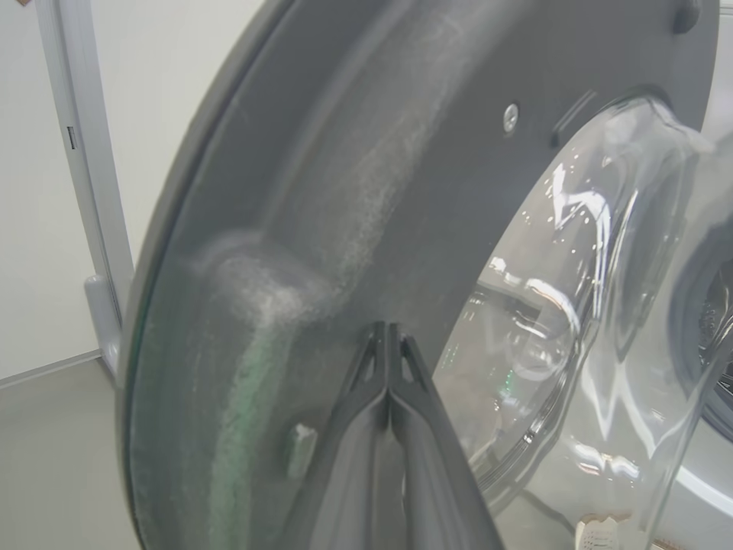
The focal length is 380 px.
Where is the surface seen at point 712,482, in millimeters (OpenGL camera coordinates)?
(405, -244, -412)

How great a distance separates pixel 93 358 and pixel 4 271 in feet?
0.800

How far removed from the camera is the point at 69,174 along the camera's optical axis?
60.9 centimetres

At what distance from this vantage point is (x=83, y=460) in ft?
1.991

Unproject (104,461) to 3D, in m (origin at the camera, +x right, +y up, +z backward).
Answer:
(-0.425, -0.302, -0.614)

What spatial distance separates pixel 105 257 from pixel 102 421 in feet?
0.968

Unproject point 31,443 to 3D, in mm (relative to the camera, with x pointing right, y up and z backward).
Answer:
(-554, -279, -620)

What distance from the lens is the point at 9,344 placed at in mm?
670

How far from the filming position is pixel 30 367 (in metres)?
0.702

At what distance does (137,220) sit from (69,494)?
0.445m

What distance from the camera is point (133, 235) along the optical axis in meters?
0.692

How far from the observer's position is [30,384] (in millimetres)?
722

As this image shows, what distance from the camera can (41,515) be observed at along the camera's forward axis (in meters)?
0.528

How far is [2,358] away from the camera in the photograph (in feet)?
2.212

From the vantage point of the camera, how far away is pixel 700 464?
414mm
